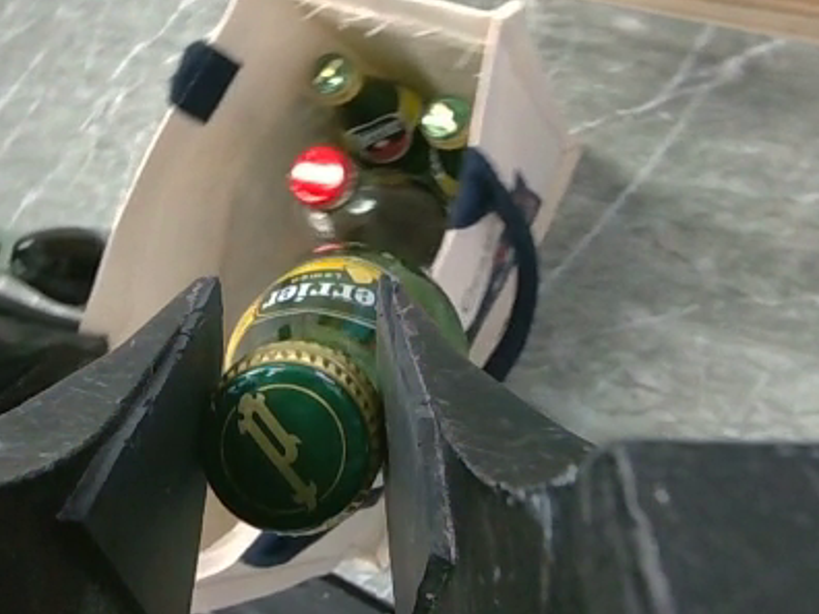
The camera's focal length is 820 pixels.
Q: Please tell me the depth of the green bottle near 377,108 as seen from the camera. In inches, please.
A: about 19.8 in
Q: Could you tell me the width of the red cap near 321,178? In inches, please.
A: about 1.1 in
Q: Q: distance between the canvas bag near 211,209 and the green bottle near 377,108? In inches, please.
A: about 4.7 in
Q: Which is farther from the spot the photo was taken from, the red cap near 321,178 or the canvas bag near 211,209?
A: the canvas bag
